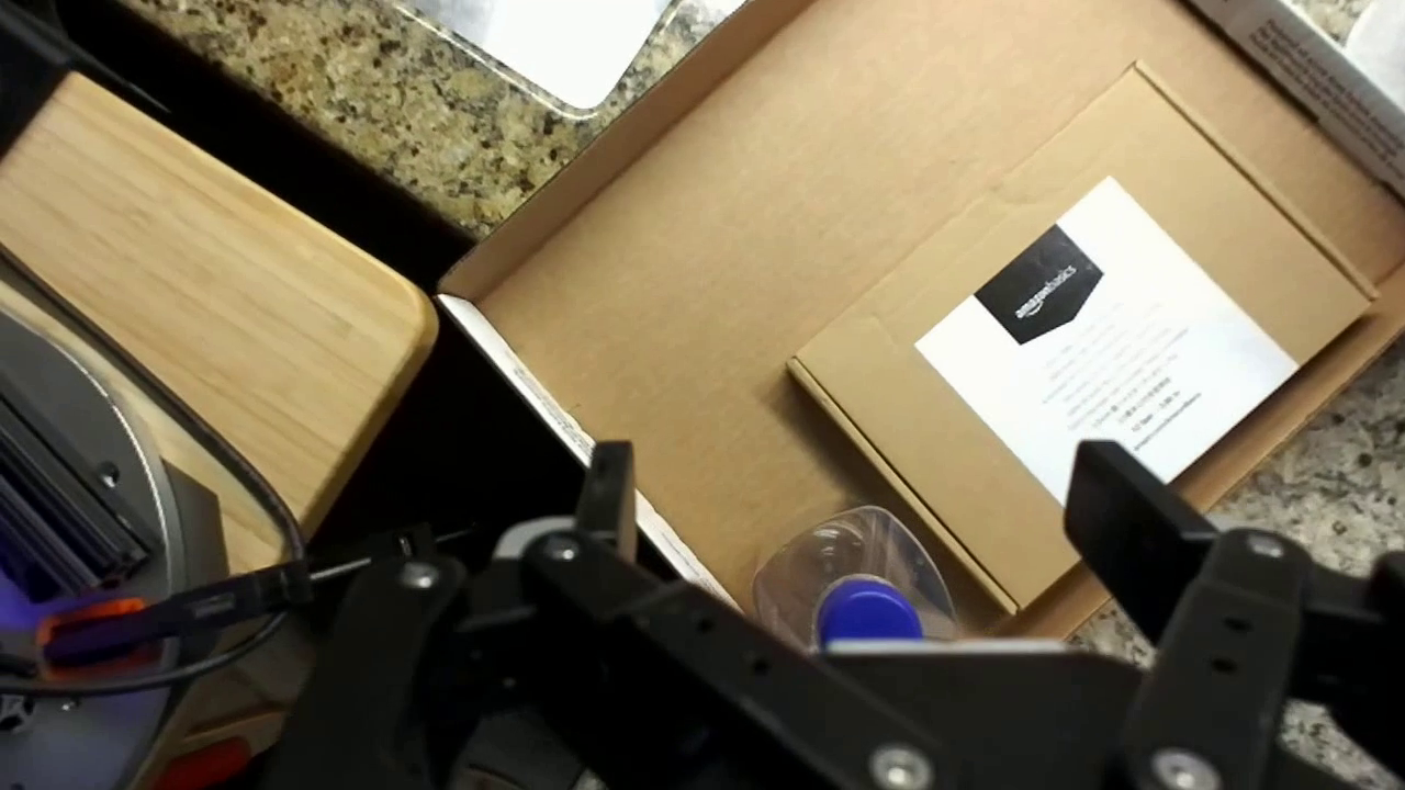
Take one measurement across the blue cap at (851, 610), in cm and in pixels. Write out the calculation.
Real size ≈ 2.8 cm
Opposite edges: (817, 613), (912, 605)
Apparent size = √((912 − 817)² + (613 − 605)²) = 95 px
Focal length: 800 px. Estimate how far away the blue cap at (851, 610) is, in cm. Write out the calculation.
Depth = focal length × real size ÷ apparent size = 800 × 2.8 ÷ 95 = 23.6 cm
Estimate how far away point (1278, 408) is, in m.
0.386
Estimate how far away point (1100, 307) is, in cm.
39.0
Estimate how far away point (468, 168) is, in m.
0.452
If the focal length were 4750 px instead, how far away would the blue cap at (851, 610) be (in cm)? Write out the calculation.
Depth = focal length × real size ÷ apparent size = 4750 × 2.8 ÷ 95 = 140.0 cm
